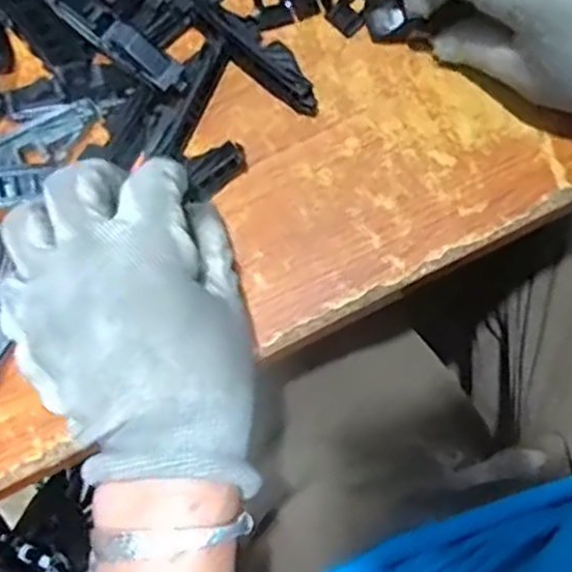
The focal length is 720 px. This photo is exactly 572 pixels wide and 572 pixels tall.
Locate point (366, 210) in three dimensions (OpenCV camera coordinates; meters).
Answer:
(0.040, -0.037, 0.356)

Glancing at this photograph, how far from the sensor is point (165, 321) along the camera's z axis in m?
0.274

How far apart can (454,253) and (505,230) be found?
1.10 inches

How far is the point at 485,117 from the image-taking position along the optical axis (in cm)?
36.4

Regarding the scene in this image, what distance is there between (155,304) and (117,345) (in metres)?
0.022

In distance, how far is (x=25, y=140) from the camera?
1.201 feet

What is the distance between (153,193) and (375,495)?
220 mm

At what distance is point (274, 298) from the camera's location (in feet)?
1.148

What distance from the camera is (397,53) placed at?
37.2cm

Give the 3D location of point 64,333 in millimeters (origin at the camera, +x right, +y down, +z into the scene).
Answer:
(-85, 19, 281)

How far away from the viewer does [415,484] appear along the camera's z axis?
1.336 ft

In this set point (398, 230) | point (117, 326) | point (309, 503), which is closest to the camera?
point (117, 326)

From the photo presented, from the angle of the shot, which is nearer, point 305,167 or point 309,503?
point 305,167

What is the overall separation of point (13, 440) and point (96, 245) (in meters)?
0.122

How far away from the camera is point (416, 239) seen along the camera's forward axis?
349mm

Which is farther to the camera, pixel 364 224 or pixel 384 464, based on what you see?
pixel 384 464

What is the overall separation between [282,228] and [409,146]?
0.251 feet

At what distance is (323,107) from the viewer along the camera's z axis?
369 millimetres

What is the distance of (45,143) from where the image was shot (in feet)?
1.203

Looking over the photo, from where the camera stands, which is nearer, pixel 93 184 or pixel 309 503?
pixel 93 184

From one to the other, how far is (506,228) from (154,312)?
17.8 centimetres

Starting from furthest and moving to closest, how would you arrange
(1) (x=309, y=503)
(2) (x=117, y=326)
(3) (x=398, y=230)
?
(1) (x=309, y=503) → (3) (x=398, y=230) → (2) (x=117, y=326)

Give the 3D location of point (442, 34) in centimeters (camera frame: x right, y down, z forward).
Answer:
(7.7, -12.2, 35.0)
